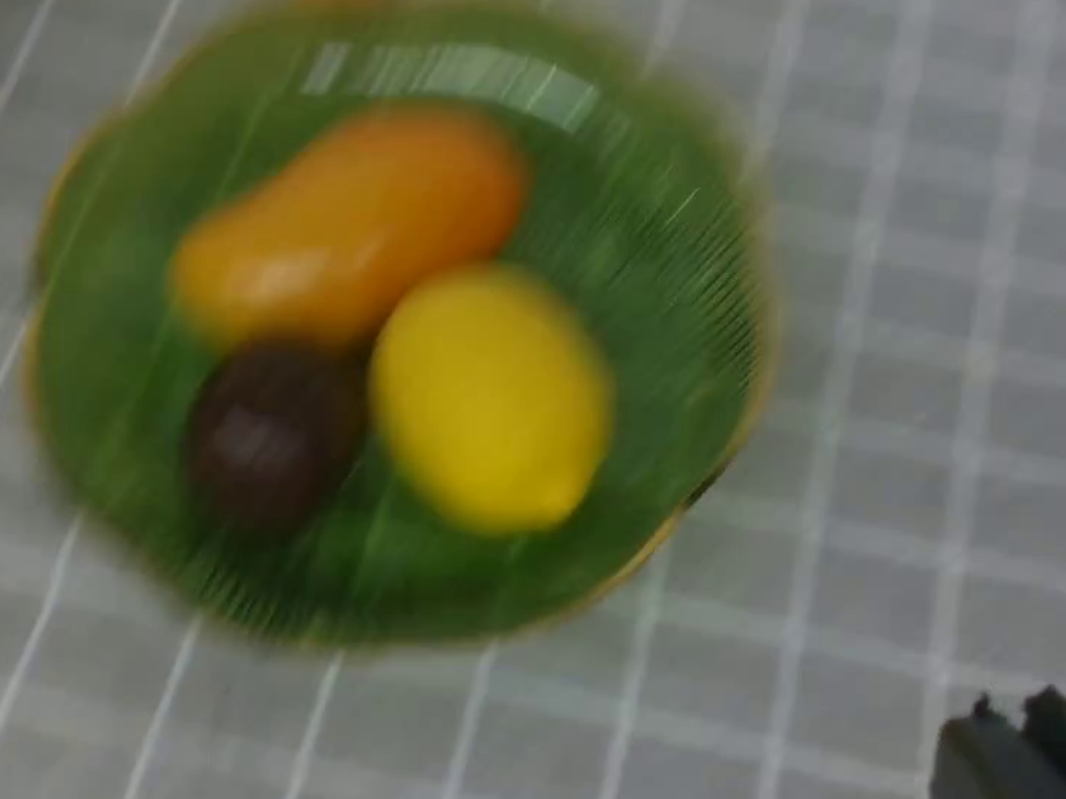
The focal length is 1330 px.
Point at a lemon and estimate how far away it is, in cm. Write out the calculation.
Location: (488, 376)
Endpoints: (417, 287), (569, 515)
Size in the image = sqrt((569 - 417)**2 + (515 - 287)**2) = 274 px
True size ~ 8.7 cm
Distance from the camera = focal length * true size / size in the image = 1330 * 8.7 / 274 = 42.2 cm
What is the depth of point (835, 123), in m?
0.515
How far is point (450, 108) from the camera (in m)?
0.490
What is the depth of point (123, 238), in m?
0.472
